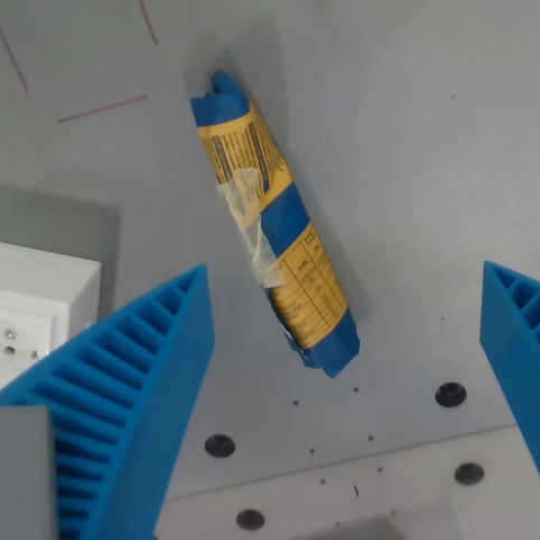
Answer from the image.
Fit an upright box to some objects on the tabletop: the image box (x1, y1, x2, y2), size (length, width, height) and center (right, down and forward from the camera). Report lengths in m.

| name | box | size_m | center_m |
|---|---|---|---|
| blue yellow wrapped package | [191, 72, 360, 377] | [0.149, 0.031, 0.036] | [0.006, -0.019, 0.330] |

